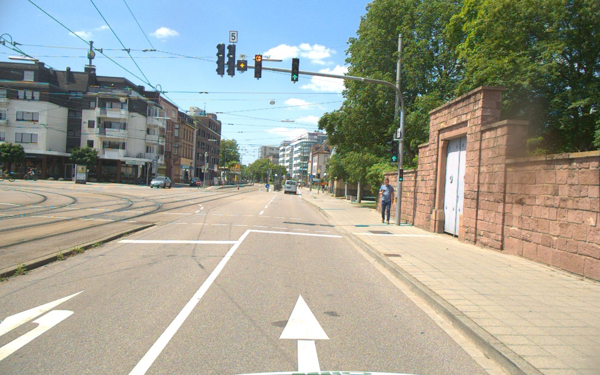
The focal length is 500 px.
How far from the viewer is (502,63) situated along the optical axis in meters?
18.1

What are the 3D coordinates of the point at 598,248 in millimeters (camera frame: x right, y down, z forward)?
(4620, 956, 7938)

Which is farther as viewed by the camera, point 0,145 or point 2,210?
point 0,145

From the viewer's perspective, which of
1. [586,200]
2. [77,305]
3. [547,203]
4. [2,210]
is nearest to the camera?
[77,305]

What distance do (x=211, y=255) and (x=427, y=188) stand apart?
32.9 ft

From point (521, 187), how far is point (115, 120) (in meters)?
72.4

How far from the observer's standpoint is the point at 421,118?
26563 mm

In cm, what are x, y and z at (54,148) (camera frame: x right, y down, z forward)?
(-3509, -483, 7065)

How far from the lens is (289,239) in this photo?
13025 millimetres

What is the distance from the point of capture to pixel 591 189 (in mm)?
8207

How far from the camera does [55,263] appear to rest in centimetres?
871

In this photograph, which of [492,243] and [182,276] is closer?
[182,276]

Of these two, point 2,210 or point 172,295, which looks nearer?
point 172,295

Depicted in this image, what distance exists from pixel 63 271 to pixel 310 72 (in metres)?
13.1

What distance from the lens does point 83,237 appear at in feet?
38.0

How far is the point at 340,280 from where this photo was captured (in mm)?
7861

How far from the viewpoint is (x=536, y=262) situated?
30.9ft

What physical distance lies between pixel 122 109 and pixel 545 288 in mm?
73031

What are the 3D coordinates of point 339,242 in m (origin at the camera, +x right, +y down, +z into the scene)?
(0.90, 1.45, 13.09)

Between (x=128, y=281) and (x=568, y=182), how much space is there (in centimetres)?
752

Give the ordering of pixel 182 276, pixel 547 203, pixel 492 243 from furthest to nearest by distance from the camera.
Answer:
pixel 492 243, pixel 547 203, pixel 182 276

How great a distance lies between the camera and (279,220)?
61.6 ft

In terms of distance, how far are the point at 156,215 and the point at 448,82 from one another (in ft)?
59.5
